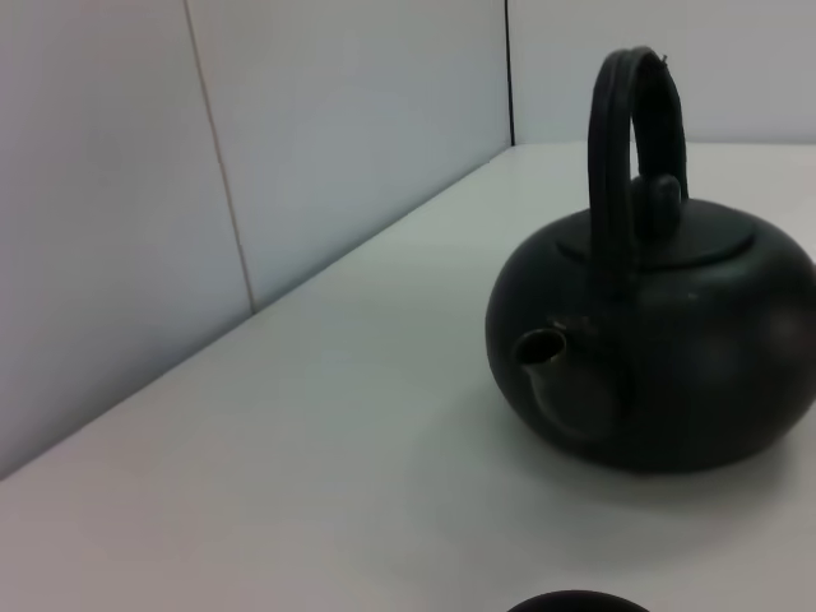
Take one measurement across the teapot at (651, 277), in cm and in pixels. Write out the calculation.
True size ~ 11.7 cm
Edges: (501, 390), (741, 211)
Size in the image = sqrt((741 - 501)**2 + (390 - 211)**2) = 299 px
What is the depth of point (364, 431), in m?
0.364
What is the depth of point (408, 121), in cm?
63.9
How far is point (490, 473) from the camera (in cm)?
32.3
